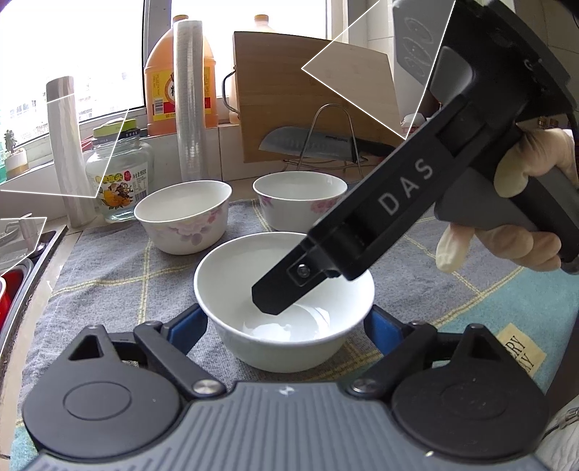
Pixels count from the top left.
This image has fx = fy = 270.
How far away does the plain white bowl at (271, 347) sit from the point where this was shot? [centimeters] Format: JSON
{"result_cm": 11.0}
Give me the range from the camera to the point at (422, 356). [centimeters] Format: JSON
{"result_cm": 7.4}
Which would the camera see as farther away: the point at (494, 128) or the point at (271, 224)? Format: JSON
{"result": "point at (271, 224)"}
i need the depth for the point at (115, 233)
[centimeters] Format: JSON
{"result_cm": 31.3}
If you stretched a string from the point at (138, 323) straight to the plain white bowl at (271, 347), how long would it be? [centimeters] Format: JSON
{"result_cm": 13.5}
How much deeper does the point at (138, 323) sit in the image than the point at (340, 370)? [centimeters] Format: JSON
{"result_cm": 2.8}
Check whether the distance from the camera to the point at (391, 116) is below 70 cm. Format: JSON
{"result": true}
